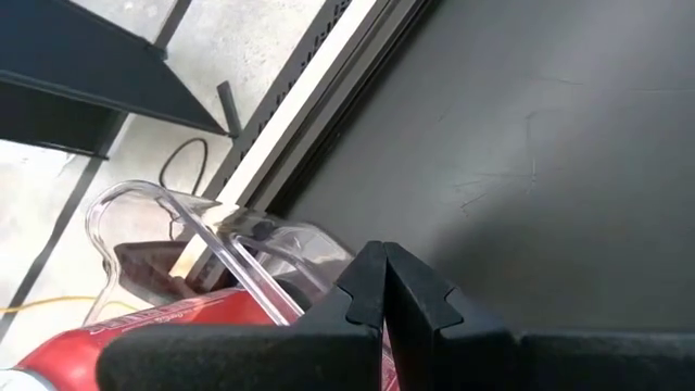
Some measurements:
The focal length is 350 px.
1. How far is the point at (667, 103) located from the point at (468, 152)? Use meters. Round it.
Straight line: 0.08 meters.
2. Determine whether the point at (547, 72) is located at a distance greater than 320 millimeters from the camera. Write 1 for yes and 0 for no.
0
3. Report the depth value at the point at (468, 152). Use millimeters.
I'd estimate 165 millimeters.
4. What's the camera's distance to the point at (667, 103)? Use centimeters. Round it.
It's 14 centimeters away.
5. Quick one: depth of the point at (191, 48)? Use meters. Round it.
Approximately 1.19 meters.
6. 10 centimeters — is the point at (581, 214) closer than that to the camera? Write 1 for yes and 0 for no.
0
